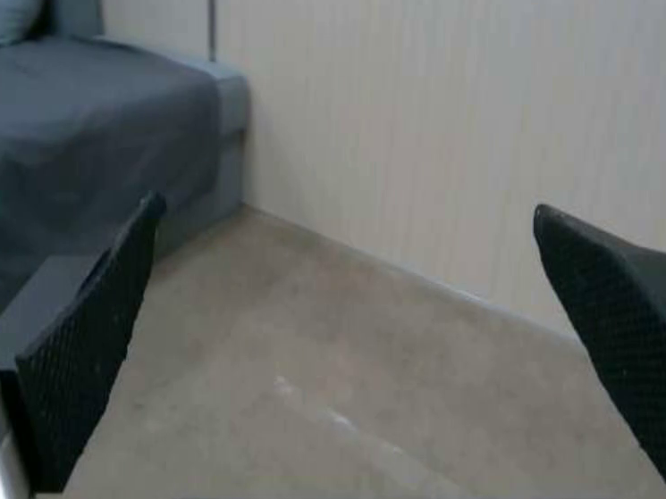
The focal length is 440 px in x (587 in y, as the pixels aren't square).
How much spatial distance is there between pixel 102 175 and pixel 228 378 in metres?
0.344

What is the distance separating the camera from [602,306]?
0.324ft

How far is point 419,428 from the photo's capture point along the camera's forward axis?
2.305ft

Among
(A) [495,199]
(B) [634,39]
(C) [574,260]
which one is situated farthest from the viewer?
(A) [495,199]

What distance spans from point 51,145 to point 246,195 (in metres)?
0.591

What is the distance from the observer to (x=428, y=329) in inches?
35.51

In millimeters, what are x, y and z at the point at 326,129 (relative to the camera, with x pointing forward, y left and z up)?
(1046, 15, 217)

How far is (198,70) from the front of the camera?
1.022 meters

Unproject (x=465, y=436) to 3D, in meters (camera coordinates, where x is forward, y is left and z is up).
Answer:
(0.700, -0.207, -0.219)

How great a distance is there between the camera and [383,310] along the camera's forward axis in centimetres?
93.3

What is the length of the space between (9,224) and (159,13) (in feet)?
2.375

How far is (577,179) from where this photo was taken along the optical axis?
2.743 feet

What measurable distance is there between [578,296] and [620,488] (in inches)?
27.87

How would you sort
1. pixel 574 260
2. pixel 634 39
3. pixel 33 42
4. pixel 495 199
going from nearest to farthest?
pixel 574 260 < pixel 634 39 < pixel 495 199 < pixel 33 42

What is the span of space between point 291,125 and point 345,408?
1.892 ft

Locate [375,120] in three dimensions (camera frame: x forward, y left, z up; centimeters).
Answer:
(98.7, -9.5, 21.9)

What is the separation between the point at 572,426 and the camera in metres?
0.744

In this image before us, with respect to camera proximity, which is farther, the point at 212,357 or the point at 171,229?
the point at 171,229

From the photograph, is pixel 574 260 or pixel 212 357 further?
pixel 212 357

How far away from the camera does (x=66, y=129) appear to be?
0.673 metres

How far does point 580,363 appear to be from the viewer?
2.867 ft

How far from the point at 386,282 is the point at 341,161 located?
24.2 cm
